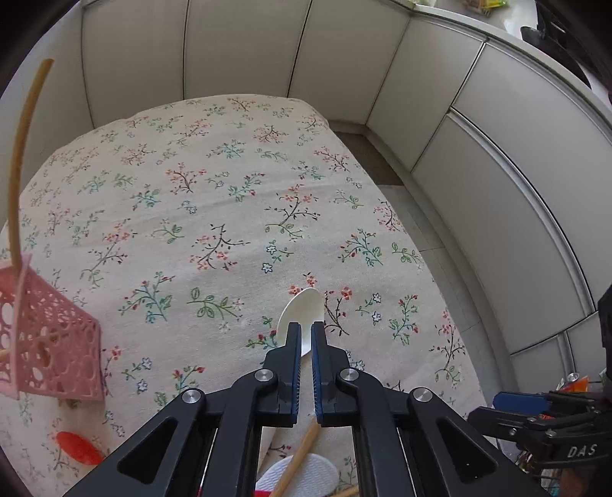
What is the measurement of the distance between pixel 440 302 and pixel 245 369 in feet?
0.665

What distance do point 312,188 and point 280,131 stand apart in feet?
0.458

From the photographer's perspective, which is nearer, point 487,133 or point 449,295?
point 487,133

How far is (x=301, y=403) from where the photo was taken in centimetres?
15.3

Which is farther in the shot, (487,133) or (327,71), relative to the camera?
(327,71)

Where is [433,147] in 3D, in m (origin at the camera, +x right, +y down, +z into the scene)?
(0.437, -0.422, 0.658)

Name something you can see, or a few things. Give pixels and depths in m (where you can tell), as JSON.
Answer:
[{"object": "white plastic spoon", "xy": [301, 310], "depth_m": 0.176}, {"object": "pink perforated holder", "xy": [46, 356]}, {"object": "floral tablecloth", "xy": [214, 214], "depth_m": 0.221}, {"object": "wooden chopstick", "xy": [19, 161]}]

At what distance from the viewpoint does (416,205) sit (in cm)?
84.6

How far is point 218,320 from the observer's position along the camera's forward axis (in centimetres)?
17.0

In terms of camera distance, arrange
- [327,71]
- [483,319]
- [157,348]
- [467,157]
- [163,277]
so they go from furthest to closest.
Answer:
[327,71]
[483,319]
[467,157]
[163,277]
[157,348]

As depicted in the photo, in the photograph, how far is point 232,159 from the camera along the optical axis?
26.9 centimetres

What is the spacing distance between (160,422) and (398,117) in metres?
1.057

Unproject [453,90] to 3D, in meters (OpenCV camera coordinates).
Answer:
(0.470, -0.575, 0.484)

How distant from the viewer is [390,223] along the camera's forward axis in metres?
0.264

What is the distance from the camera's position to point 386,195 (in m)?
0.829

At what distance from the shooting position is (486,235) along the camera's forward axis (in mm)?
549

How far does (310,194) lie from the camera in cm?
26.3

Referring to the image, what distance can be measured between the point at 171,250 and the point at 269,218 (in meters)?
0.102
